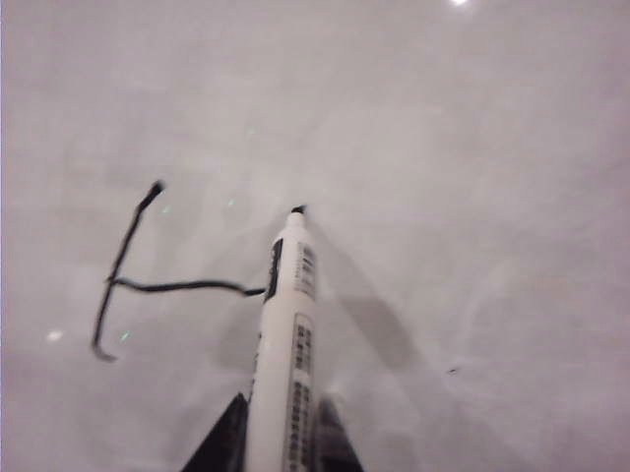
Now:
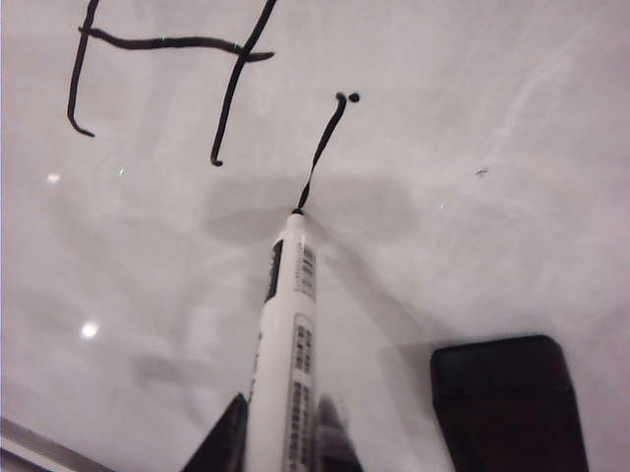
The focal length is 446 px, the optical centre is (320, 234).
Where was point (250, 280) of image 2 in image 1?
out of view
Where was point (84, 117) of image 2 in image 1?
[107, 345]
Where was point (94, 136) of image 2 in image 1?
[116, 358]
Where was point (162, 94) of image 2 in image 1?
[175, 324]
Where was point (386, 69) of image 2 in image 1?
[359, 295]
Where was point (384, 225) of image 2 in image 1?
[377, 421]
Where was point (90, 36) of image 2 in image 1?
[115, 284]
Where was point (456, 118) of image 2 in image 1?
[422, 328]
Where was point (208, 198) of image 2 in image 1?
[216, 406]
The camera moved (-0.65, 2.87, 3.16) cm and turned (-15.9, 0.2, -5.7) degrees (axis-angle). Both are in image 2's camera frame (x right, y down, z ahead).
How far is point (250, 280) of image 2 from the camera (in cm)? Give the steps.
In image 1: out of view, so can't triangulate
Depth ~ 19.3 cm
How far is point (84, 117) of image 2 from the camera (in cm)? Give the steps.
In image 1: (107, 345)
Lens distortion: small
Without the rotation = (107, 345) rotated by (15.9, -0.2, 5.7) degrees = (106, 198)
Shift in y = 198 - 117 = 81 px
Pixels from centre = 198 - 234 = -36 px
Depth = (focal length * move down - pixels from centre * move ahead) / shift = (446 * 2.87 - (-36) * 3.16) / 81 = (1280.02 - (-113.76)) / 81 = 1393.78 / 81 = 17.2 cm
